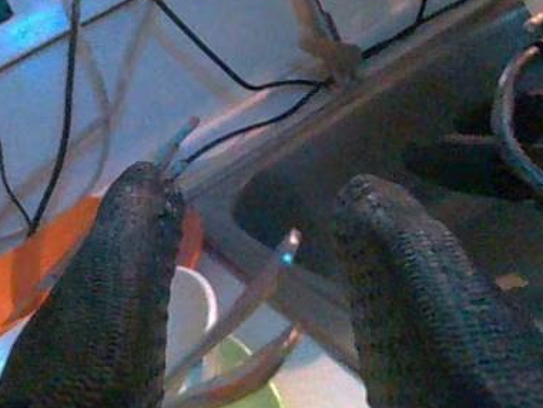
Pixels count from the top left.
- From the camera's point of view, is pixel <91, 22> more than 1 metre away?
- no
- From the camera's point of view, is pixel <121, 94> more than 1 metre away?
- no
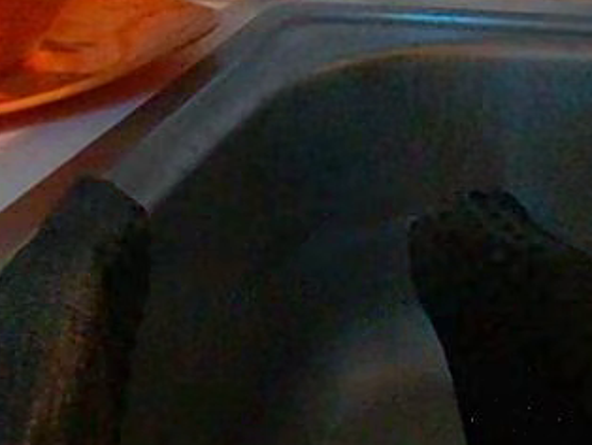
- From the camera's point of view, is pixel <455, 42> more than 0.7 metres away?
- no
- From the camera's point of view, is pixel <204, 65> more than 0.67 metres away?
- no
